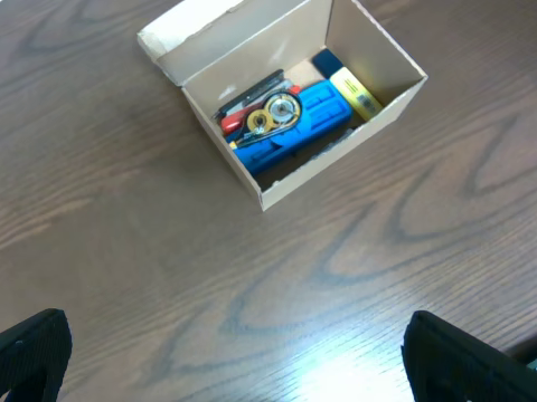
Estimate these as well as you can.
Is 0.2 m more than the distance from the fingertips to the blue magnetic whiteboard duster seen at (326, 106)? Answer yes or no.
no
